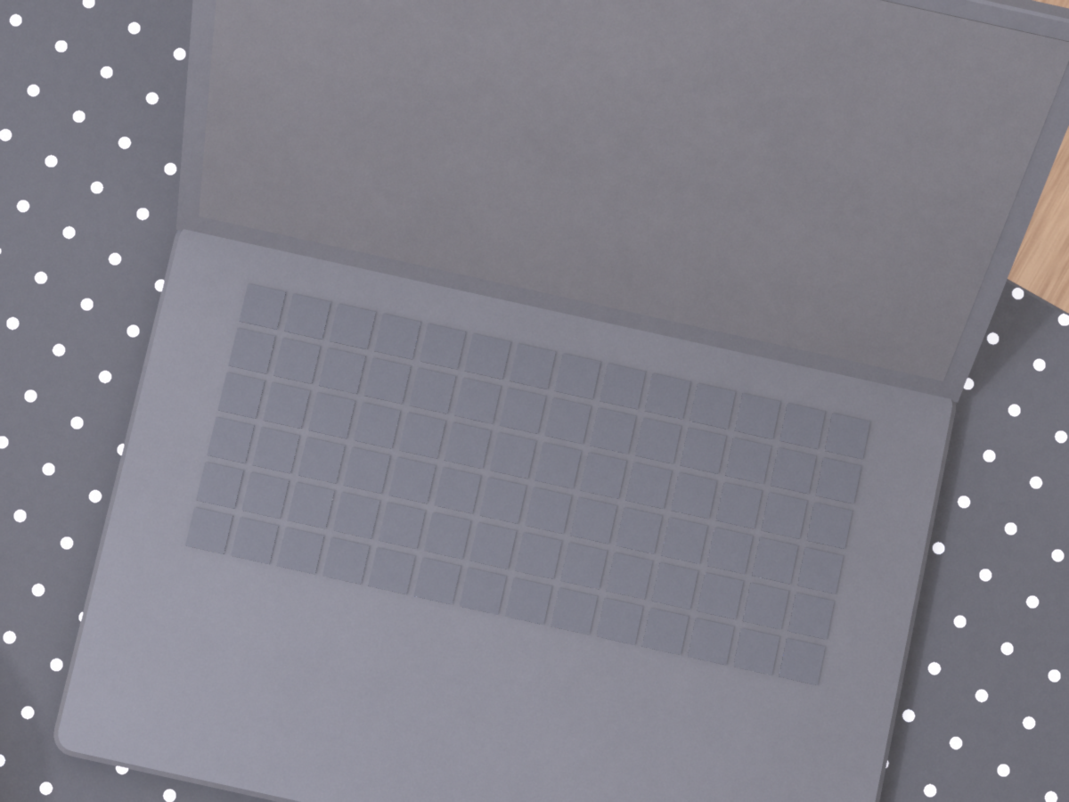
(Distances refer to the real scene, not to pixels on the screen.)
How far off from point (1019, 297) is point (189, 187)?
1.148 ft

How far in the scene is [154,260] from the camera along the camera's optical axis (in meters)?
1.14

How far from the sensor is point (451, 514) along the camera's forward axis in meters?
1.12

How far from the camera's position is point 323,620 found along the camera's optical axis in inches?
43.66

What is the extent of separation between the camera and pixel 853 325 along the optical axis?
111.0cm

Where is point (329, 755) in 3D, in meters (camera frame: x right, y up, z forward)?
(-0.083, -0.142, 1.101)

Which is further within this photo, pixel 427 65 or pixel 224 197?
pixel 224 197

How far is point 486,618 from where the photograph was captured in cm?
111.2

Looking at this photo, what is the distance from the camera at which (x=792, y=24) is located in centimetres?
100.3

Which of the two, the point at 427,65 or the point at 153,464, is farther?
the point at 153,464

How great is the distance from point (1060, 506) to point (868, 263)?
143mm

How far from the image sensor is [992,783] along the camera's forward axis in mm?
1121

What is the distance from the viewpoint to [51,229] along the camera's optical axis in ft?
3.75

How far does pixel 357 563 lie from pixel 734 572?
0.505 ft

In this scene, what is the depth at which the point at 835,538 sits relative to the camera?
1.12 m

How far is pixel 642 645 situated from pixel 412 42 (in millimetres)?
263

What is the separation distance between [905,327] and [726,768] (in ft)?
0.63

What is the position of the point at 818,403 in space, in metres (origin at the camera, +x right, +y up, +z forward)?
(0.117, -0.001, 1.130)

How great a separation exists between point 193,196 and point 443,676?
0.22 m

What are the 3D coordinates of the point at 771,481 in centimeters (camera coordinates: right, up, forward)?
(9.8, -3.3, 112.4)
